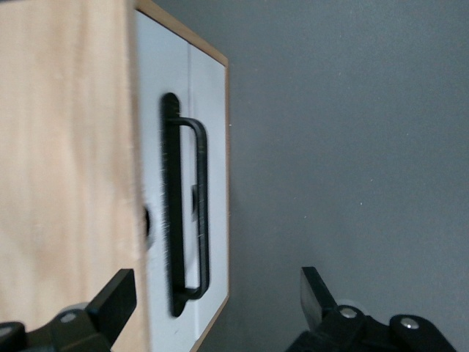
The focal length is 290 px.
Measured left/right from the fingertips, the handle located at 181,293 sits 4.3 centimeters to the left.
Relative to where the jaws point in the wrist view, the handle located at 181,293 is 5.6 centimeters down.
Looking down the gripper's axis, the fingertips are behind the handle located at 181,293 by 10.0 centimeters.
